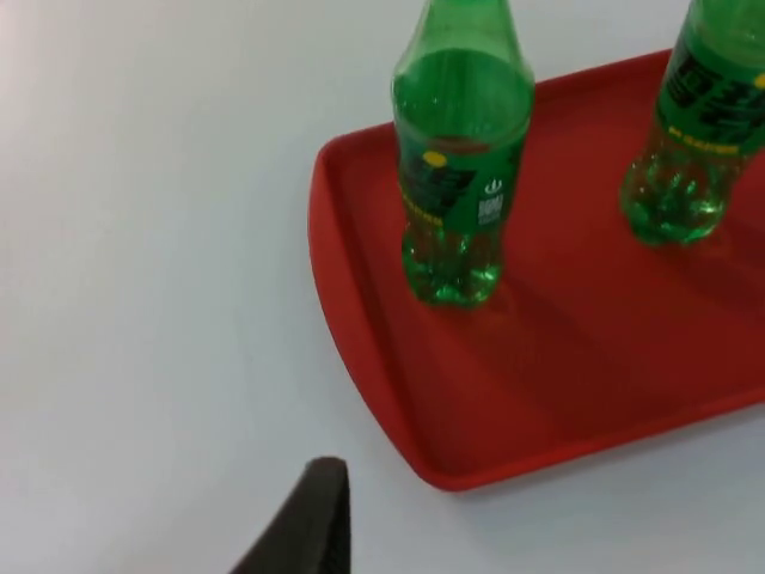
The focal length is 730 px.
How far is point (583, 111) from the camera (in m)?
0.50
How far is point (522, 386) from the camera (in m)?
0.41
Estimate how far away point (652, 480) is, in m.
0.39
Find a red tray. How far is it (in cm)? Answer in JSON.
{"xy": [610, 341], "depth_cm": 42.5}
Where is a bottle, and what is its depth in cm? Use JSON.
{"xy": [463, 80], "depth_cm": 29.7}
